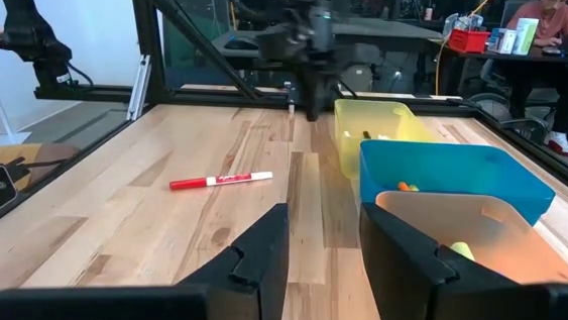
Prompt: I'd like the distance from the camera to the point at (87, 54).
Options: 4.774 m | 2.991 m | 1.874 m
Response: 2.991 m

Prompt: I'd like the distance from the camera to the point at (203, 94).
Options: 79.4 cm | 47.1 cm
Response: 79.4 cm

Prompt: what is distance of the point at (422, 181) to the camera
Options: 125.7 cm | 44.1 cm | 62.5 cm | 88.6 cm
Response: 44.1 cm

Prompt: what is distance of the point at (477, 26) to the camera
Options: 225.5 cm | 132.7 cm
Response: 225.5 cm

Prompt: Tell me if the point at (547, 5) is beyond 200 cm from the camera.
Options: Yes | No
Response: Yes

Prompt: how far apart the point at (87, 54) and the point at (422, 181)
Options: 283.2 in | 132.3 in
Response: 132.3 in

